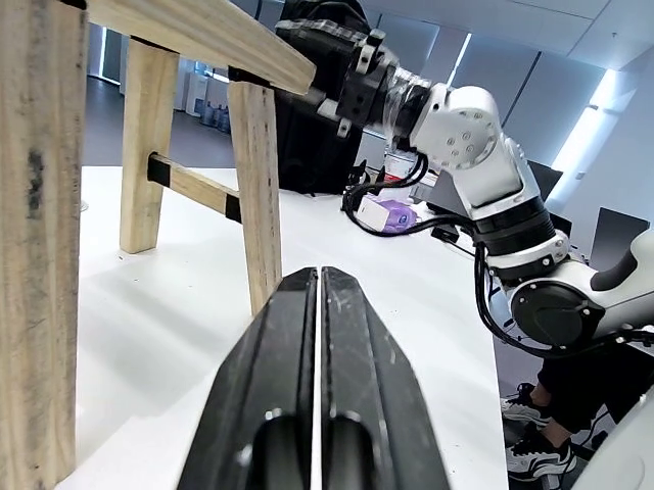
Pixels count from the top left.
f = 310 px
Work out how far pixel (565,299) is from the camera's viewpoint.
26.9cm, roughly.
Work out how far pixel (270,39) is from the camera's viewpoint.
16.6cm, roughly.
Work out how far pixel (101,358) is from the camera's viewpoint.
22.5cm, roughly.
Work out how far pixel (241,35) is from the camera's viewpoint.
14.9cm, roughly.
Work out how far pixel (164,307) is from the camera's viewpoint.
29.3cm, roughly.
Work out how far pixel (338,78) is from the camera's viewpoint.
26.8cm, roughly.
